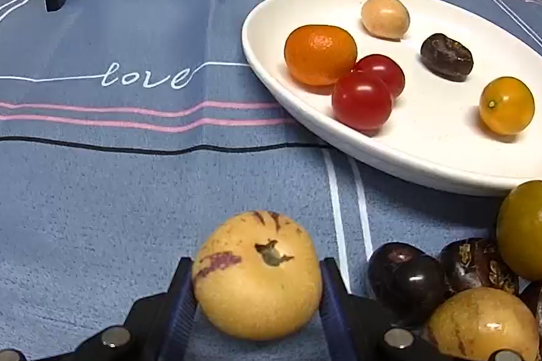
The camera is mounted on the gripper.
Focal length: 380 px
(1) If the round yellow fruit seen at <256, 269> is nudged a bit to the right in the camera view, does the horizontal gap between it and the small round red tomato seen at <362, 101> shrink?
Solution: yes
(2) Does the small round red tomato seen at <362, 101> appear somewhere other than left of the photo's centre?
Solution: yes
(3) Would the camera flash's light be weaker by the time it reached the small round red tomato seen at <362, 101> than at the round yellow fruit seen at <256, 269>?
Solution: yes
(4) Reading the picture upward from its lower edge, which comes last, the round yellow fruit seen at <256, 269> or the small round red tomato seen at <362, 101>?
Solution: the small round red tomato
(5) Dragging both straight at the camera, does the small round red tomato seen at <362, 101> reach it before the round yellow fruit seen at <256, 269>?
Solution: no
